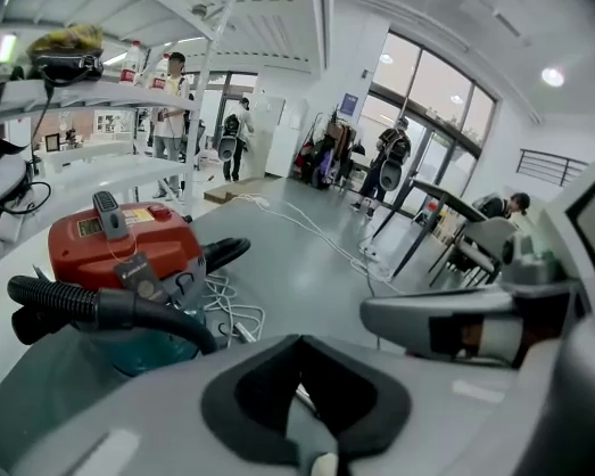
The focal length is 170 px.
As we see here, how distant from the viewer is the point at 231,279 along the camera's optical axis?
0.746m

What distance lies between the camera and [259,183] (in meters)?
2.787

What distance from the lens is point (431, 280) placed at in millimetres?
1366

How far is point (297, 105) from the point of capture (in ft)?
10.353

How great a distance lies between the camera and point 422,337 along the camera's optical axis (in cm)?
7.8

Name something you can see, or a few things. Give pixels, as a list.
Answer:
- vacuum cleaner [121,243]
- white cable [231,321]

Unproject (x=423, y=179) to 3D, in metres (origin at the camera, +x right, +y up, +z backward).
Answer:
(3.259, 1.562, -3.793)

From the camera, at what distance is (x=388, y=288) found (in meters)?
1.058

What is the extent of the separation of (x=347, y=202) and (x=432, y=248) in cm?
171.0

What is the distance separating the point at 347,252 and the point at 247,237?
2.539 feet

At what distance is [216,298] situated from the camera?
0.618 m

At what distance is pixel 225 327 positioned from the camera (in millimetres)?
458

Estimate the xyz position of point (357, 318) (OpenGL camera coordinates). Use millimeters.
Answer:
(297, -390, -760)

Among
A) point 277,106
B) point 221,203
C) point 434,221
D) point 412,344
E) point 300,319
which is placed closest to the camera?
point 412,344

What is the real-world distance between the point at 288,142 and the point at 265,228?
2.834m

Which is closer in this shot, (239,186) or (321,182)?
(239,186)

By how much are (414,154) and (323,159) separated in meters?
2.450

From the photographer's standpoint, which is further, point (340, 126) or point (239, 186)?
point (340, 126)
